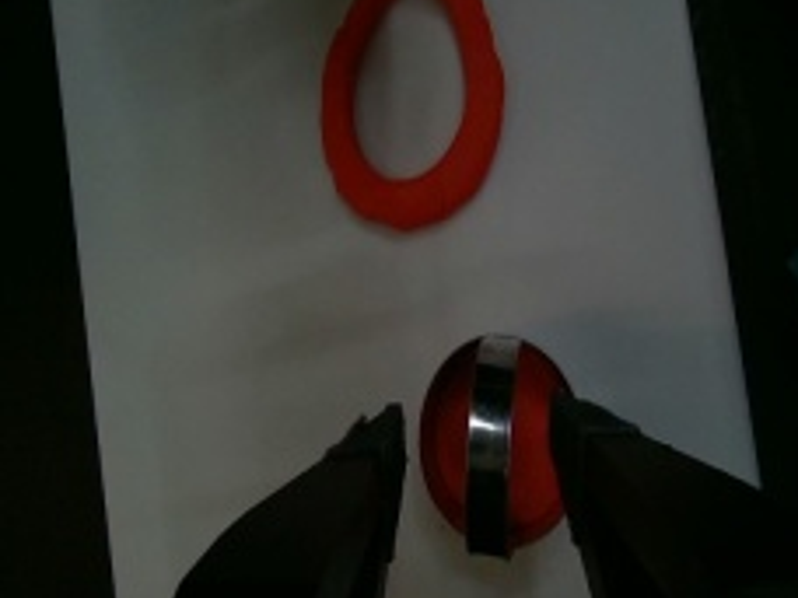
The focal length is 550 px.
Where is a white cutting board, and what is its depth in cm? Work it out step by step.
Location: (239, 316)
Opposite edges: (93, 347), (726, 278)
Apparent size = √((726 − 93)² + (347 − 278)²) = 637 px
Physical size ≈ 25.6 cm
Depth = focal length × physical size ÷ apparent size = 550 × 25.6 ÷ 637 = 22.1 cm
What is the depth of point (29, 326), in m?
0.243
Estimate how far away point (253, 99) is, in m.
0.226
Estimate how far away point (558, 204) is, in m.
0.202
